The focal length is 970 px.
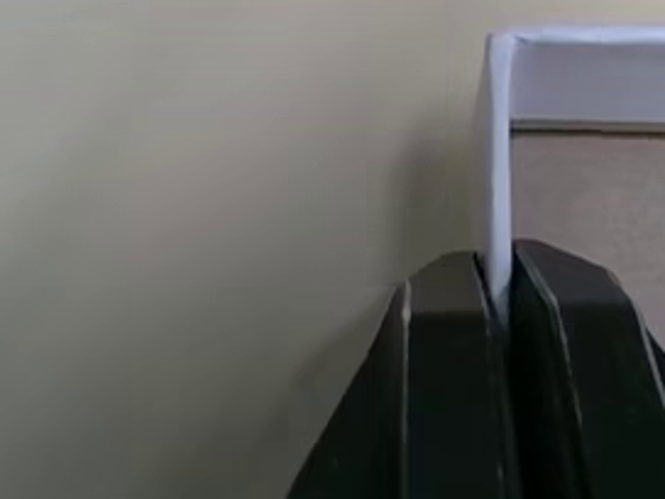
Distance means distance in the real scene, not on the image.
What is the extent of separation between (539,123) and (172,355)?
0.050 m

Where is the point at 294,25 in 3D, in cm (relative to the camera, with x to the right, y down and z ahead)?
(-0.5, -2.9, 12.7)

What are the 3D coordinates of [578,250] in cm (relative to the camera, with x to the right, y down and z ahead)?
(2.8, 0.0, 10.6)

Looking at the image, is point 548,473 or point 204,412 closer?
point 548,473

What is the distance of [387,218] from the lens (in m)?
0.116

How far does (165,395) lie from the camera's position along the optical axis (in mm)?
110

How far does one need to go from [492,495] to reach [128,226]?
0.069 metres

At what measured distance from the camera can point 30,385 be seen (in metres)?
0.112

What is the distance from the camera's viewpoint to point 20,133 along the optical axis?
124mm

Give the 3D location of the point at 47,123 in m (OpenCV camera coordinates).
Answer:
(-0.035, -0.016, 0.124)

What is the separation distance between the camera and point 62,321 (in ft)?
0.375

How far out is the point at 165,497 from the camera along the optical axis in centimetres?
10.6

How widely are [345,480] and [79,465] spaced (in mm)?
51

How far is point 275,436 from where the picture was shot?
4.25 inches

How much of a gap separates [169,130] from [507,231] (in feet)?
0.172

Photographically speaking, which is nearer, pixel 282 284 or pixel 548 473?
pixel 548 473

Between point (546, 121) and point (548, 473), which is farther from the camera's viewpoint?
point (546, 121)

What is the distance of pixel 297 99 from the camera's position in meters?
0.123

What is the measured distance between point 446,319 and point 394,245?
0.040m

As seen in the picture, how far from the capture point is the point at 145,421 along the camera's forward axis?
10.9 centimetres
